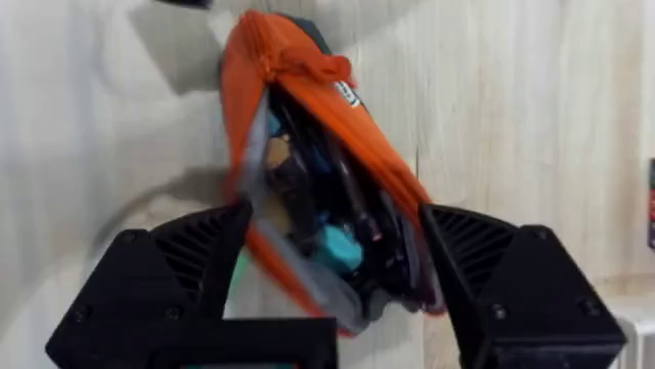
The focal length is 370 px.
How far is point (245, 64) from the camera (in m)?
0.226
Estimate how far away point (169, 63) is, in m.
0.267
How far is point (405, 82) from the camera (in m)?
0.303
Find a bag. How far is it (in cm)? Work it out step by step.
Position in the image: (340, 249)
Edge pixels: (229, 37), (386, 303)
Size in pixels = √((386 − 229)² + (303 − 37)²) = 309 px
Physical size ≈ 21.0 cm
Distance = focal length × physical size ÷ size in pixels = 370 × 21.0 ÷ 309 = 25.1 cm
